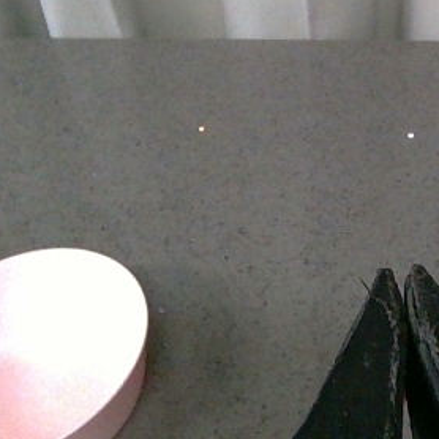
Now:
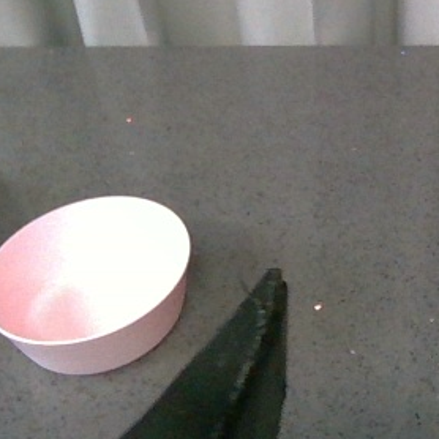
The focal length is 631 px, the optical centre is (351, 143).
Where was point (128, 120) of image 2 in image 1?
[93, 132]
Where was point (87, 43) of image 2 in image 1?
[52, 33]
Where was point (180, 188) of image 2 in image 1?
[148, 222]
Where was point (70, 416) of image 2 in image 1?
out of view
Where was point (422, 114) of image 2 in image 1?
[432, 128]
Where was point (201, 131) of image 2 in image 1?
[176, 148]
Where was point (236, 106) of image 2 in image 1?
[217, 115]
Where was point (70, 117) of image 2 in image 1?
[26, 127]
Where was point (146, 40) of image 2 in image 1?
[118, 30]
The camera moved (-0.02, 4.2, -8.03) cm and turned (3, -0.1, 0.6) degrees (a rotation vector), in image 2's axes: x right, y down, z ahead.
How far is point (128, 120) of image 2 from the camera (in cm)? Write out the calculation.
Match in image 1: (93, 132)
Lens distortion: small
With the camera's turn undone = (93, 132) rotated by (-3, 0.1, -0.6) degrees = (94, 168)
Parallax in y = 168 − 120 = 48 px
Pixels from centre = 168 − 143 = 25 px
Depth = (focal length × move down − pixels from centre × move ahead) ÷ parallax = (631 × 4.2 − 25 × (-8.03)) ÷ 48 = (2650.2 − (-200.75)) ÷ 48 = 2850.95 ÷ 48 = 59.4 cm
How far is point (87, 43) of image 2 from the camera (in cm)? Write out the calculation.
Match in image 1: (52, 33)
Lens distortion: small
With the camera's turn undone = (52, 33) rotated by (-3, 0.1, -0.6) degrees = (55, 70)
Parallax in x = 55 − 87 = -32 px
Pixels from centre = 55 − 351 = -296 px
Depth = (focal length × move right − pixels from centre × move ahead) ÷ parallax = (631 × (-0.02) − (-296) × (-8.03)) ÷ (-32) = (-12.62 − 2376.88) ÷ (-32) = -2389.5 ÷ (-32) = 74.7 cm
